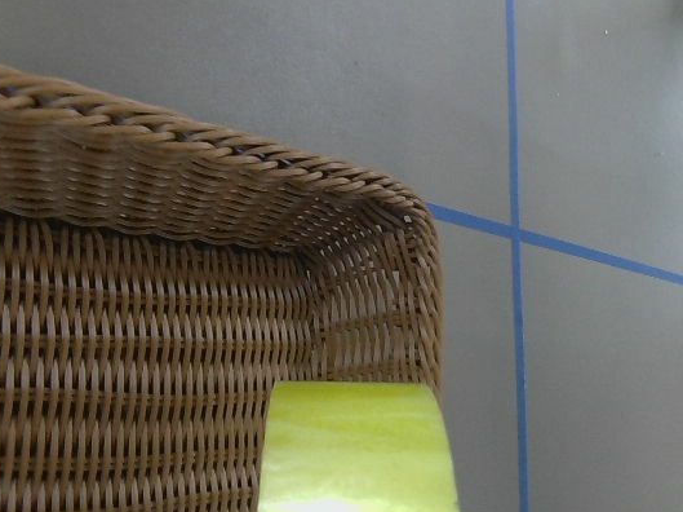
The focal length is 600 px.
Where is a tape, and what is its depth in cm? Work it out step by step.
Pixel: (358, 510)
Opposite edges: (261, 484), (453, 484)
Apparent span = 453 - 261 = 192 px
Actual span ≈ 5.0 cm
Depth = focal length * actual span / apparent span = 600 * 5.0 / 192 = 15.6 cm
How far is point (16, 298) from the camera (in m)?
0.231
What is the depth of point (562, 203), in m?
0.504
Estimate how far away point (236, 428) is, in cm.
28.2
